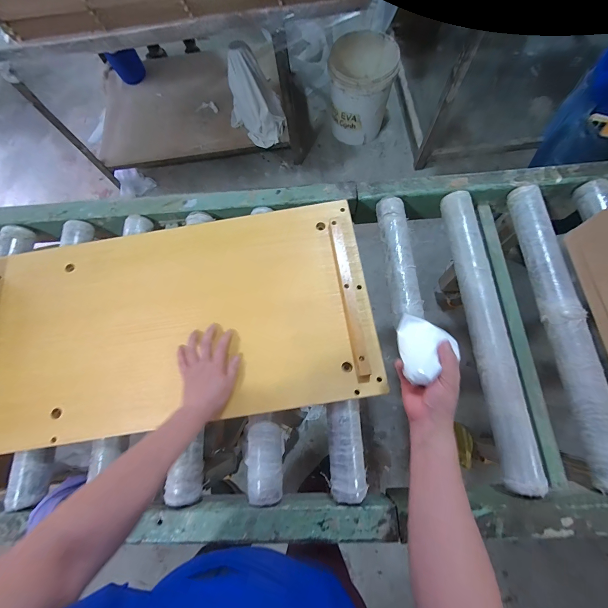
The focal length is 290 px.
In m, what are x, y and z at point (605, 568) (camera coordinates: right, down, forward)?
(1.032, 0.906, 1.007)

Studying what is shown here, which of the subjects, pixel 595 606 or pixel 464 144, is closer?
pixel 595 606

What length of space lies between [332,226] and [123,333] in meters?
0.456

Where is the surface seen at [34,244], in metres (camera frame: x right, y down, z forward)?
(-0.660, -0.145, 0.720)

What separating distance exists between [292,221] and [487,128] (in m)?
1.475

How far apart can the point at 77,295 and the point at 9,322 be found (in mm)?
138

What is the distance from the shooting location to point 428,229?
139.1cm

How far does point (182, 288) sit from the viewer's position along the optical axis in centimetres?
58.7

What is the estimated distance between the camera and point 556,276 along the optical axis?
0.580 meters

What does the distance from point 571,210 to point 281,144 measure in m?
1.166

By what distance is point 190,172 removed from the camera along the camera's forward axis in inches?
63.50

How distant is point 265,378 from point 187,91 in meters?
1.720

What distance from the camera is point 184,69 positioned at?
165.8cm

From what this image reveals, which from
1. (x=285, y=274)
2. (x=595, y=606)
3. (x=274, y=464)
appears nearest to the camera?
(x=274, y=464)

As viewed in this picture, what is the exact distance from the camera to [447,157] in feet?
4.928

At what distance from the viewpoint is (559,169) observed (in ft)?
2.125

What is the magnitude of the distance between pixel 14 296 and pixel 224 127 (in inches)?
49.30

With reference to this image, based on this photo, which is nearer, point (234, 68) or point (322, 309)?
point (322, 309)

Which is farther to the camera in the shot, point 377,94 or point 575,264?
point 377,94

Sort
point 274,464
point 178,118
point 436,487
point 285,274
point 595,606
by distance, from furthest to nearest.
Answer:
point 178,118
point 595,606
point 285,274
point 274,464
point 436,487

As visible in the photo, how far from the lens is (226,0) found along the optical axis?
0.848 meters

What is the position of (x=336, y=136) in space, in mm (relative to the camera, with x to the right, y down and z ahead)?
(166, -864, 1522)

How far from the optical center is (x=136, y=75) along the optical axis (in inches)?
62.63
